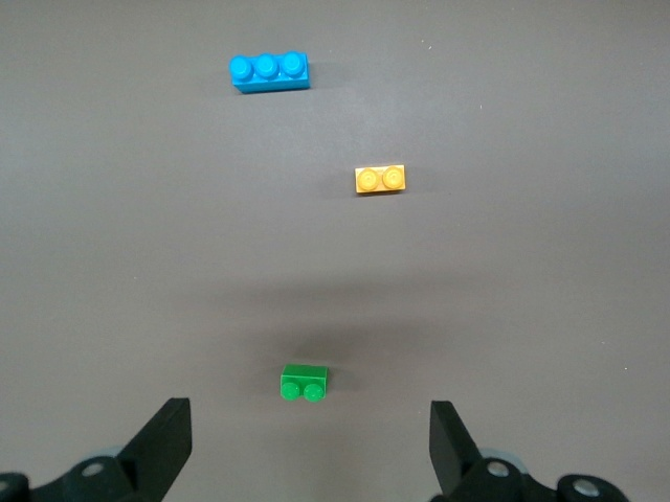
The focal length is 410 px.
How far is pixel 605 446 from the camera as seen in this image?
610 mm

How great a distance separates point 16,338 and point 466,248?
677mm

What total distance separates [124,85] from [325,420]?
1.824 ft

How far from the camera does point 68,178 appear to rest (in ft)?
1.849

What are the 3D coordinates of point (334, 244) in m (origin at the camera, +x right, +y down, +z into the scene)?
(-0.005, -0.016, 0.571)

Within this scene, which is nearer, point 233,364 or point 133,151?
point 133,151

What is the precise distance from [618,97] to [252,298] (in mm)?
565

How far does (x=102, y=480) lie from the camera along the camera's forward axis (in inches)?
3.91

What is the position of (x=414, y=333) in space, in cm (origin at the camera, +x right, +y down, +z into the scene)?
(11.0, 11.3, 58.9)

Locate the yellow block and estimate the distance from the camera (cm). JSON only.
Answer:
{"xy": [380, 180], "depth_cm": 51.9}

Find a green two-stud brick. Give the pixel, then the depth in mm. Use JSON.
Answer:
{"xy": [304, 384], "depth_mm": 570}

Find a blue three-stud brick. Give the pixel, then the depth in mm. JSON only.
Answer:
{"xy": [270, 71], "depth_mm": 490}

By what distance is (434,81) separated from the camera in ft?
1.746

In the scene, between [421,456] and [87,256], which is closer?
[87,256]

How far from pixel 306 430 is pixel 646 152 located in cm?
62.1

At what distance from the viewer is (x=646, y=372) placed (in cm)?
59.0

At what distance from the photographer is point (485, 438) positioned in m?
0.613

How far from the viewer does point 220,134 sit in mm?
550

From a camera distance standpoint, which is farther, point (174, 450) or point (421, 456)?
point (421, 456)

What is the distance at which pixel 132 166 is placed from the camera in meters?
0.559
